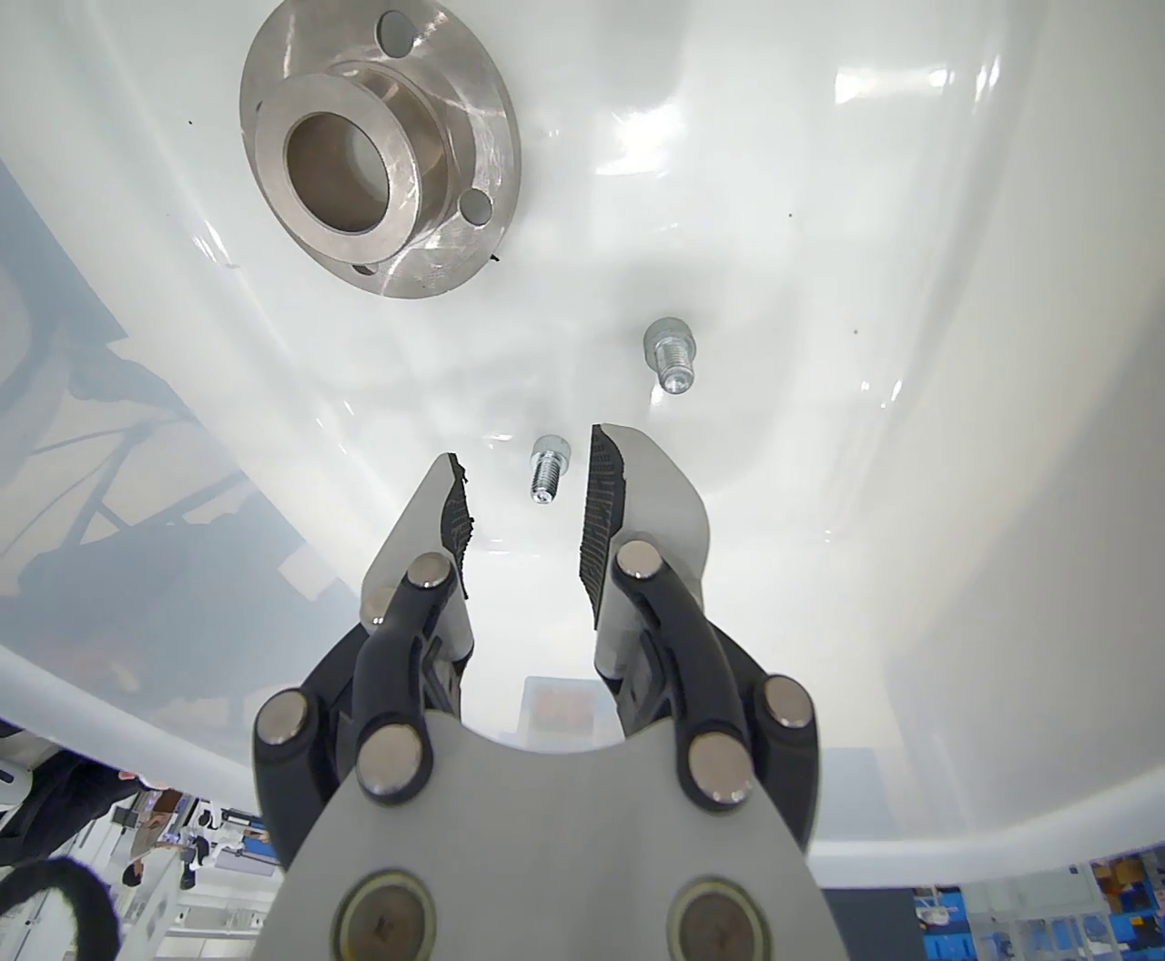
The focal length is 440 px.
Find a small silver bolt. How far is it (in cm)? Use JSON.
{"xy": [552, 468], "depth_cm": 13.6}
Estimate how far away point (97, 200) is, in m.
0.10
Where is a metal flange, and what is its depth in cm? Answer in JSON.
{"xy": [379, 145], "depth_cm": 6.9}
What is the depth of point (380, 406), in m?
0.14
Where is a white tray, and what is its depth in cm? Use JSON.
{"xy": [863, 456], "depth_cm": 12.9}
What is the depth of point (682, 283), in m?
0.10
